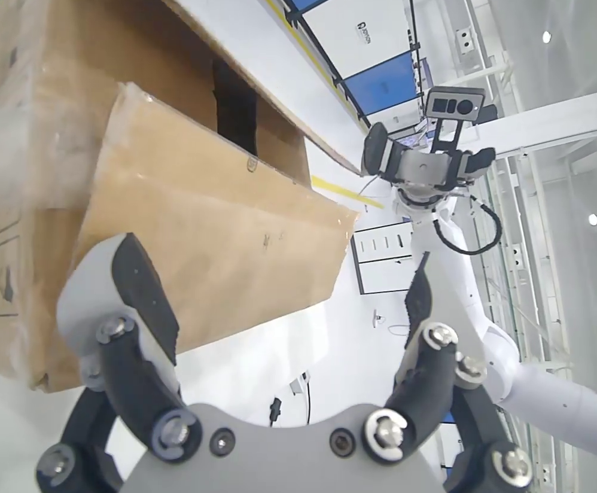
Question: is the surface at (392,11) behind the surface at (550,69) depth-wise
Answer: nope

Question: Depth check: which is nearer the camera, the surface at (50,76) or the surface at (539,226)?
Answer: The surface at (50,76) is nearer.

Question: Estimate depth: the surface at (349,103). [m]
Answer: About 4.44 meters.

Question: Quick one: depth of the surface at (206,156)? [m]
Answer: Looks like 0.14 meters.

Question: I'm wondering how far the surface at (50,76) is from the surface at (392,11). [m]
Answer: approx 3.72 meters

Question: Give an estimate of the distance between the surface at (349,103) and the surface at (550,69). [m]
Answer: Roughly 3.42 meters.

